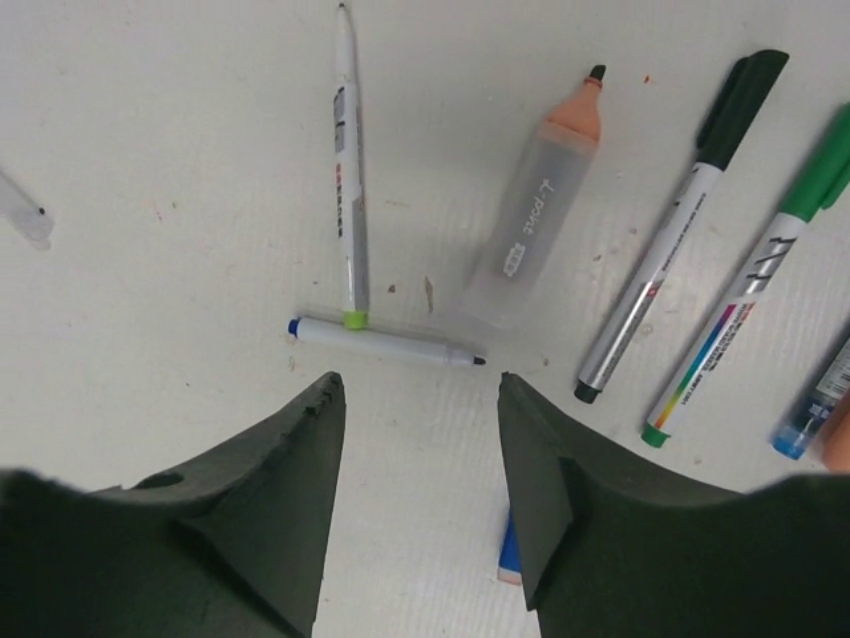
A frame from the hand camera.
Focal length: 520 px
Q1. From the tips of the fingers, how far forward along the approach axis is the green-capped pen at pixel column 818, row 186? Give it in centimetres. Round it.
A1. 7 centimetres

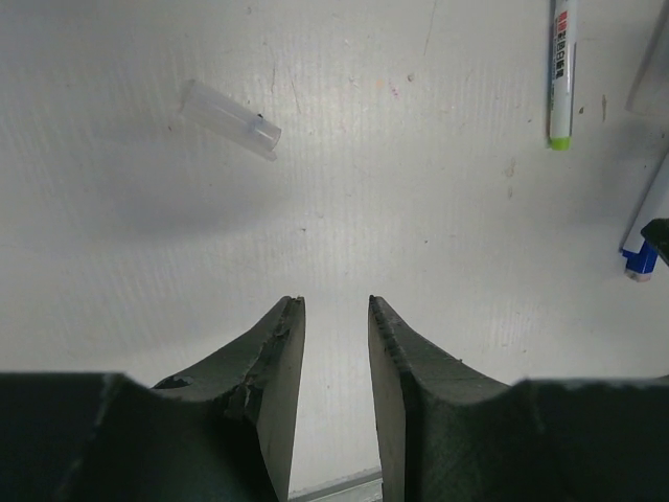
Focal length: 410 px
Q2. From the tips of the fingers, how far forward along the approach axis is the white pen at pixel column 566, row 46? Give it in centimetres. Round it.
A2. 13 centimetres

